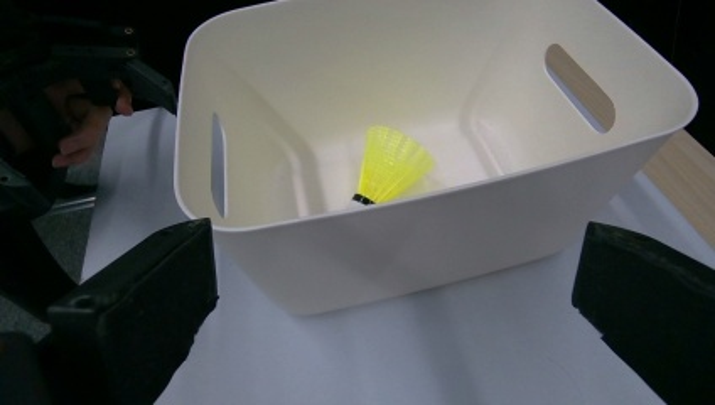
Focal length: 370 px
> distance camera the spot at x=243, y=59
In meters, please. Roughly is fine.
0.28 meters
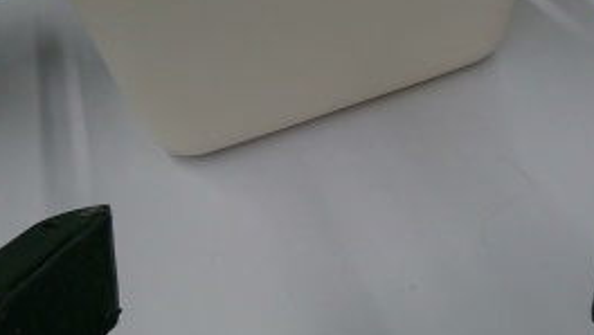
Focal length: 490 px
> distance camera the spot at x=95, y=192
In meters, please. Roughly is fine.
0.30 meters
